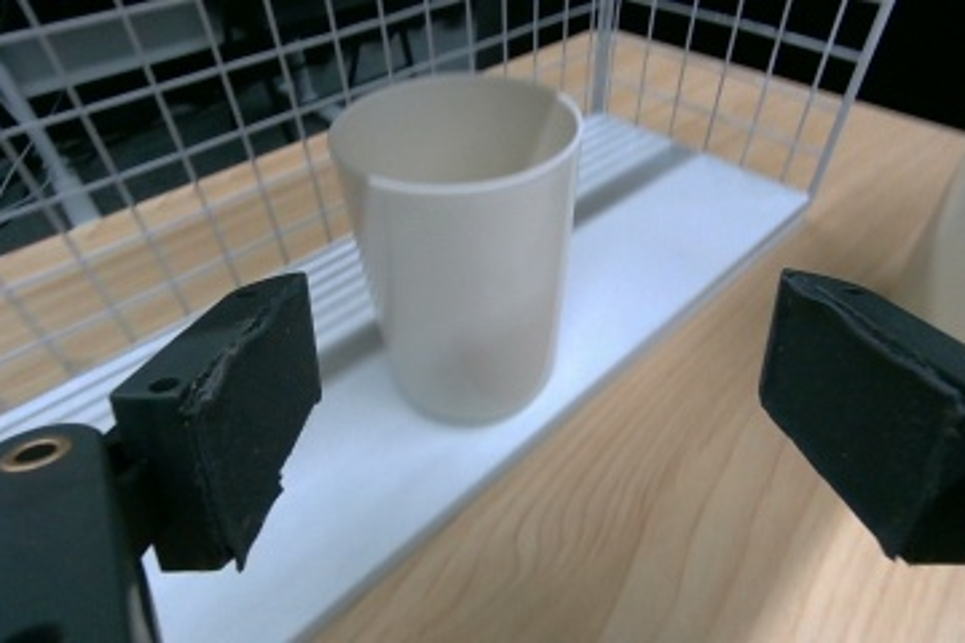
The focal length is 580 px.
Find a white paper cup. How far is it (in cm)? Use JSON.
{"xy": [457, 146], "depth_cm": 20.1}
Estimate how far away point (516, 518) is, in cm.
20.7
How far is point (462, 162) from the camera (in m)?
0.205
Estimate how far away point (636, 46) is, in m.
0.528
